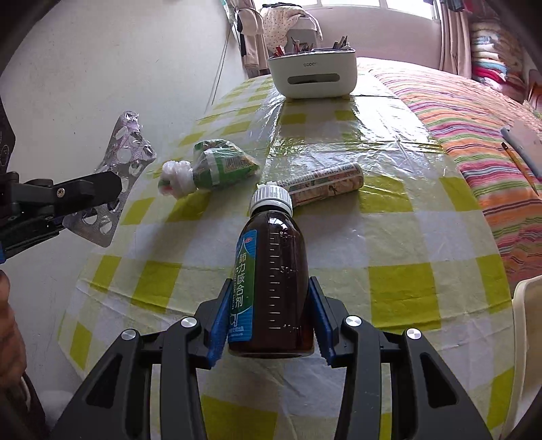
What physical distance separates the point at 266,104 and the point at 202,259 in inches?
17.13

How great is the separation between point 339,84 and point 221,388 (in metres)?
0.52

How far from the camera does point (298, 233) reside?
11.8cm

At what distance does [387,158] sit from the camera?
224 mm

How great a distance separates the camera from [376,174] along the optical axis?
21.0 cm

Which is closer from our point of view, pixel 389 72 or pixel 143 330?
pixel 143 330

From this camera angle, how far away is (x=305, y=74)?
13.65 inches

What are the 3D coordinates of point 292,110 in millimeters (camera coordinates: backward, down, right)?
(-385, -252, 45)

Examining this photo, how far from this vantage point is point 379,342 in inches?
2.42

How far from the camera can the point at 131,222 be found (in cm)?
26.9

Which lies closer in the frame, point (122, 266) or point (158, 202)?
point (122, 266)

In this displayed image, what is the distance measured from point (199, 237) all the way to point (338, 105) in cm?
38.0

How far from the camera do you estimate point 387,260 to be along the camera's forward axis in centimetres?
14.7

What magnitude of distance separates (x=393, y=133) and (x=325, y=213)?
0.21 m

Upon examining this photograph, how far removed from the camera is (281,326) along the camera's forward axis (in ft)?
0.27

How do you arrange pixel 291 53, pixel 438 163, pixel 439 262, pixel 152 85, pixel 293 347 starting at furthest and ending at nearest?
pixel 152 85
pixel 291 53
pixel 438 163
pixel 439 262
pixel 293 347

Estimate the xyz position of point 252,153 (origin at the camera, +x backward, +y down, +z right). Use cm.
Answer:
(-29.7, -11.5, -2.8)
